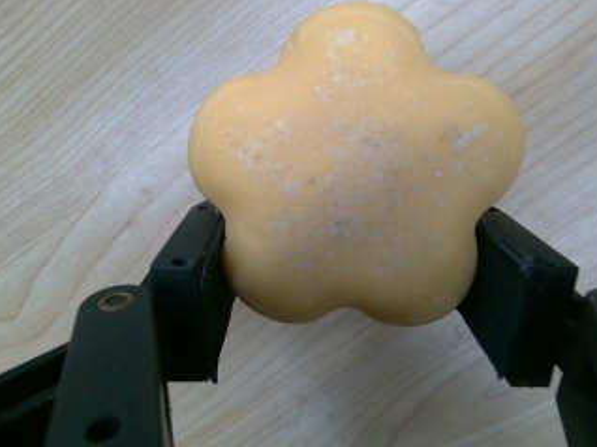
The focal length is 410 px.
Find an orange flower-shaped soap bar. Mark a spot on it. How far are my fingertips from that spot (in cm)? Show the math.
Where the fingertips would meet: at (336, 229), depth ≈ 11.2 cm
Orange flower-shaped soap bar: at (357, 147), depth ≈ 6.1 cm
Ahead = object depth - fingertip depth = 6.1 - 11.2 = -5.1 cm
Right of the fingertips ≈ -0.1 cm
Down from the fingertips ≈ -1.3 cm
Total distance = sqrt(ahead^2 + right^2 + down^2) = sqrt((-5.1)^2 + (-0.1)^2 + (-1.3)^2) = 5.3 cm
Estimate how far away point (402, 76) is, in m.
0.06
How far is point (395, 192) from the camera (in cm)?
6.2
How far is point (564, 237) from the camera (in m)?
0.13
